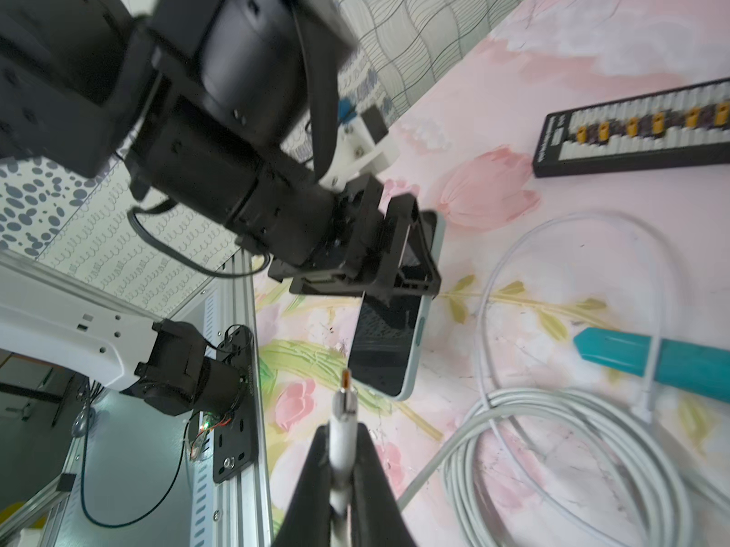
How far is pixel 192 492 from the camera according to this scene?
15.28 inches

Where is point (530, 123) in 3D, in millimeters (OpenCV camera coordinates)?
(190, -163, 372)

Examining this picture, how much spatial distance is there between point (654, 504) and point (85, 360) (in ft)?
1.44

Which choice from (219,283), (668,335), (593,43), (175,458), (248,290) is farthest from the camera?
(219,283)

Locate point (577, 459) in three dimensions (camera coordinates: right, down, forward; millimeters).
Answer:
(141, 116, 222)

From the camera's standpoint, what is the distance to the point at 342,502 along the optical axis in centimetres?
7.4

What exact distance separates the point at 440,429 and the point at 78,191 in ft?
2.10

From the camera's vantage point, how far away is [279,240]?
0.18m

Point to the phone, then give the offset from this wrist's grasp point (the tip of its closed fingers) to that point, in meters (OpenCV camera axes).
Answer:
(392, 346), offset (0.029, 0.006, 0.159)

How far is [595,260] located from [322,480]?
0.944 feet

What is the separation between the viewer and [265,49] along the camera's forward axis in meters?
0.12

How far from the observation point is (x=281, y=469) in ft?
1.11

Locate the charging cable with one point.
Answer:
[342, 416]

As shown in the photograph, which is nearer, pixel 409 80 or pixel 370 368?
pixel 370 368

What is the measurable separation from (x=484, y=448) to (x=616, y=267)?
16.9 centimetres

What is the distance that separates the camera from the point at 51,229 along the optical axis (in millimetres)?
497

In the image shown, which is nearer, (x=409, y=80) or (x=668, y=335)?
(x=668, y=335)

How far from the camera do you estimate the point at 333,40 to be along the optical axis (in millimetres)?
120

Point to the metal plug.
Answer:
(346, 379)

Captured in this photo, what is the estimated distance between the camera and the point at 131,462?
1.610 feet
